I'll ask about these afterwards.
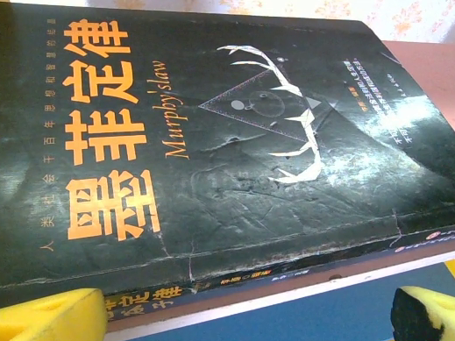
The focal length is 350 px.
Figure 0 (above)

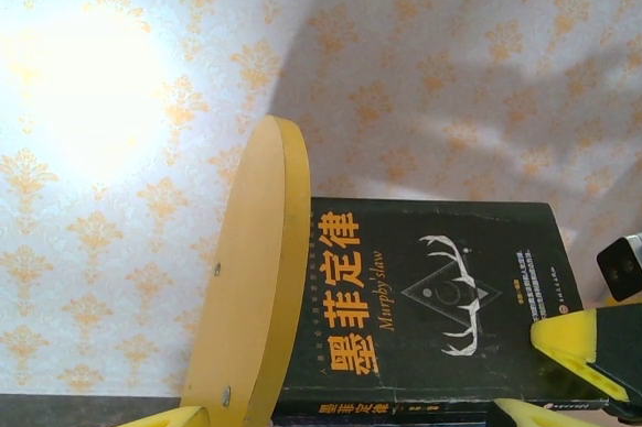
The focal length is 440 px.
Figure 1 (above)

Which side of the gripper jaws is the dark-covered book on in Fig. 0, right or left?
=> left
